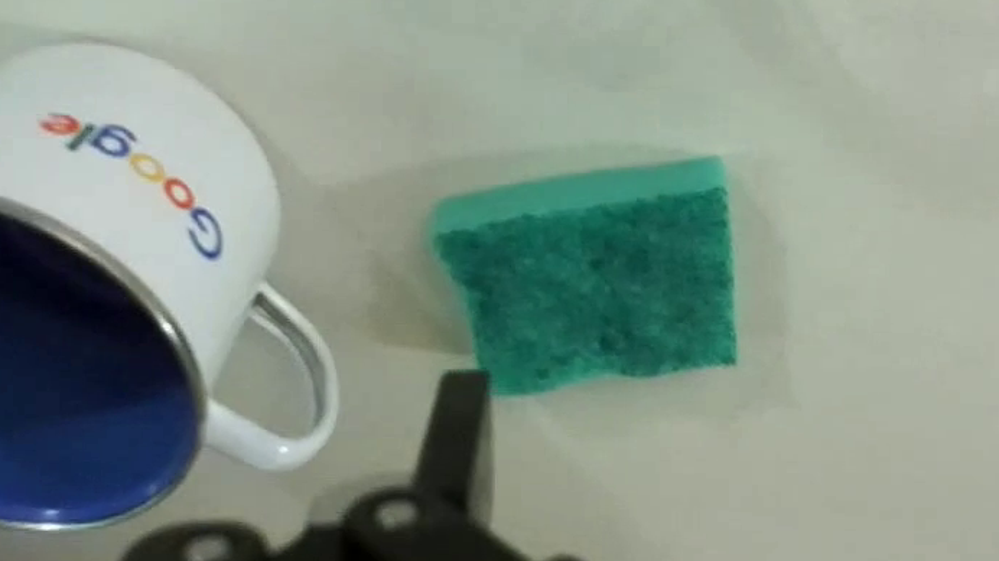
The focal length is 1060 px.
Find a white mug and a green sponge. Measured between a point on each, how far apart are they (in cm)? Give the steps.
White mug: pixel (6, 293), depth ≈ 30.2 cm
Green sponge: pixel (589, 257), depth ≈ 29.6 cm
Offset across the image ≈ 16.6 cm
Depth offset = 30.2 - 29.6 = 0.6 cm
Distance = sqrt(offset across the image^2 + depth offset^2) = sqrt(16.6^2 + 0.6^2) = 16.6 cm
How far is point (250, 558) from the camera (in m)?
0.106
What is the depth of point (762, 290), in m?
0.317
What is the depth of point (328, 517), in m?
0.377
